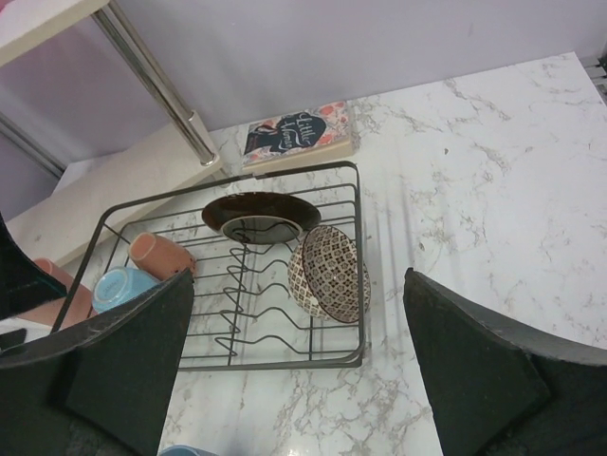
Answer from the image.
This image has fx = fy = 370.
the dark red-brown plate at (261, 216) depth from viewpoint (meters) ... 0.454
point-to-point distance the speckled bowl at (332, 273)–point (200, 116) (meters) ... 0.490
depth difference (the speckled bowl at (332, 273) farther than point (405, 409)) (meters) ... 0.079
